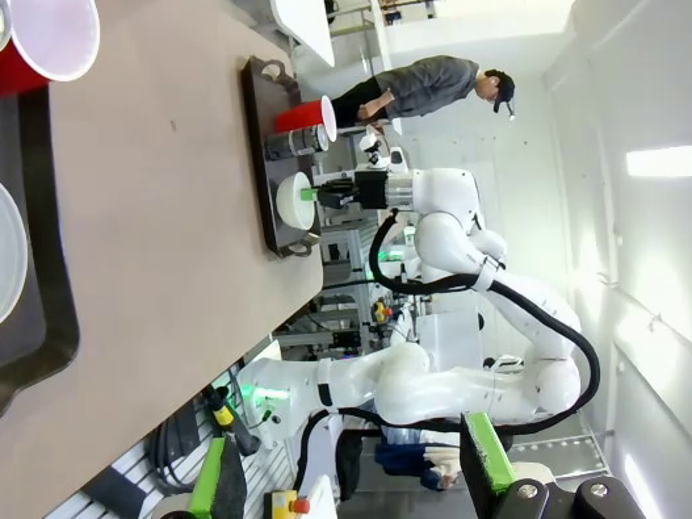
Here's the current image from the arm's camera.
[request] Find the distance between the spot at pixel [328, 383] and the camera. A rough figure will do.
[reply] Looks like 103 centimetres.
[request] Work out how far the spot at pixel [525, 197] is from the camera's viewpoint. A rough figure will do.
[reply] 497 centimetres.
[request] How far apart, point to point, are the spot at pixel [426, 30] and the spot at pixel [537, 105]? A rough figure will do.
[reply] ~157 centimetres
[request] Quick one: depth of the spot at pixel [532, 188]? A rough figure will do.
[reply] Looks like 494 centimetres.
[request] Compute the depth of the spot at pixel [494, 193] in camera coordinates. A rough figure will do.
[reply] About 501 centimetres.
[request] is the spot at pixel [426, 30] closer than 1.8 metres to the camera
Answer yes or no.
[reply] no
